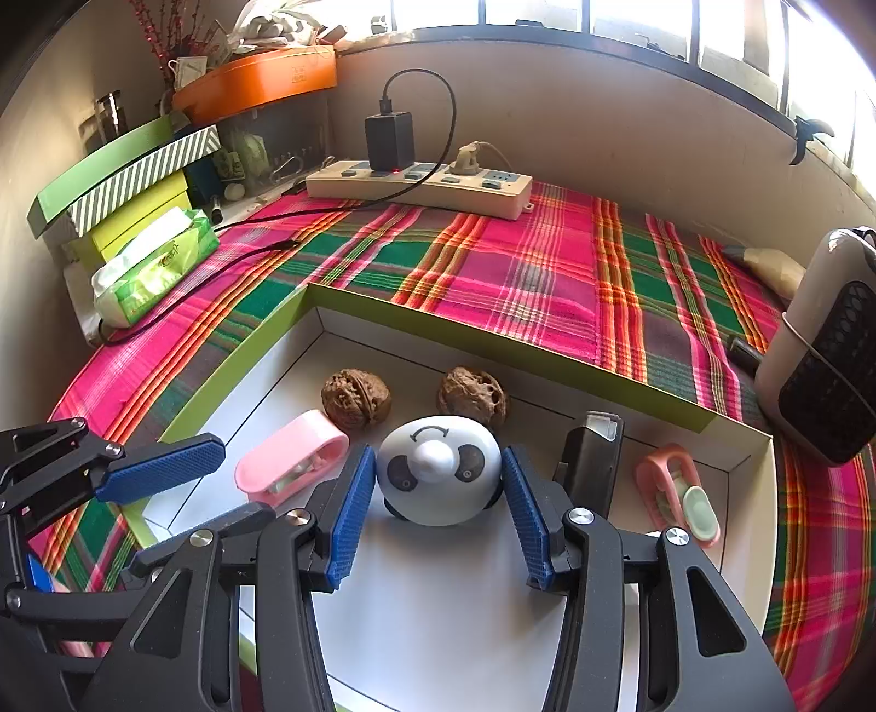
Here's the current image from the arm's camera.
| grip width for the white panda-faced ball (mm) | 43 |
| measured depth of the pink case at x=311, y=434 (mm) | 121 |
